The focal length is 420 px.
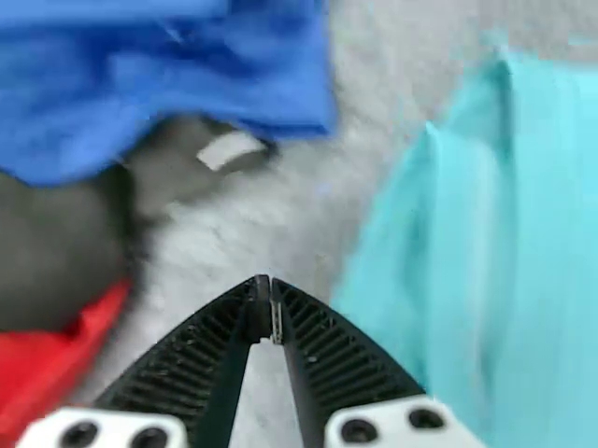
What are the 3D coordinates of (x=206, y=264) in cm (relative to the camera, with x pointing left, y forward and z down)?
(2.7, 14.3, 1.5)

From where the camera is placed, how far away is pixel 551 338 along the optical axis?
0.138m

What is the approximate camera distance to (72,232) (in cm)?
13.5

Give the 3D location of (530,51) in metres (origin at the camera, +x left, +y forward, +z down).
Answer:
(-0.077, 0.135, -0.053)

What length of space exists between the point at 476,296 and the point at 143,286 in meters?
0.111

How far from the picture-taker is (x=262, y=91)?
0.139 meters

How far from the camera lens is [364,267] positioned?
141mm

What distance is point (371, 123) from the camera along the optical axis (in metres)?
0.139

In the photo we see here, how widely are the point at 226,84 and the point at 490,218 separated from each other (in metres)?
0.096

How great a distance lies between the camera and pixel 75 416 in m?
0.073

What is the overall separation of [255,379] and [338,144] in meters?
0.085

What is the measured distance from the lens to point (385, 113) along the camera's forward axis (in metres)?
0.138

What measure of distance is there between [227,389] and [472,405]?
91 millimetres

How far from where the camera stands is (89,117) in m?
0.136

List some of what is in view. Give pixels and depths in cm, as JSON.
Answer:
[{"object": "dark shirt", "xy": [56, 243], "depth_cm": 13.5}]
